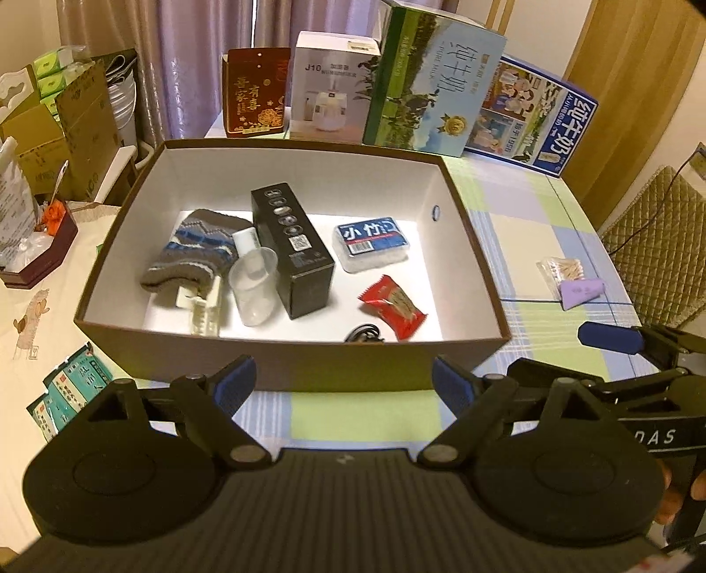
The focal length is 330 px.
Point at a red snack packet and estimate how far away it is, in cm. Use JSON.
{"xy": [393, 306], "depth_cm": 34.2}
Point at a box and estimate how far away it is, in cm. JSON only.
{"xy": [283, 362], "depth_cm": 23.1}
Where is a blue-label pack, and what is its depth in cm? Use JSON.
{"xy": [371, 243], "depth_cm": 38.6}
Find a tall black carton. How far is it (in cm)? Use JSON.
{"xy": [294, 251], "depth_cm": 29.8}
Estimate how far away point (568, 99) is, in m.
0.486
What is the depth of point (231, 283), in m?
0.281
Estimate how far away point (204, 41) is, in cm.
106.0
